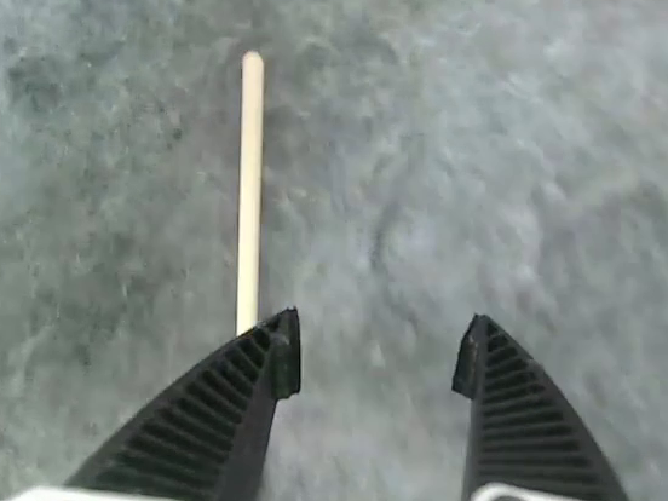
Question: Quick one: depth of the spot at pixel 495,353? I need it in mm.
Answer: About 115 mm from the camera.

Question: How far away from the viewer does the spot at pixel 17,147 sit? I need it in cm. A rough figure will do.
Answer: Estimated at 16 cm.

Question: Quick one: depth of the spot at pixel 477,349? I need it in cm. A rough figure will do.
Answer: It's roughly 12 cm from the lens.

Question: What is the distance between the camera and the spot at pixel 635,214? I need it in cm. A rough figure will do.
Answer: It's 16 cm away.

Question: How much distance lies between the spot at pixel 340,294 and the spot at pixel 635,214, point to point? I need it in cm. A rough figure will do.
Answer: I'd say 9 cm.

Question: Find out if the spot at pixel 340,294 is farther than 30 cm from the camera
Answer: nope

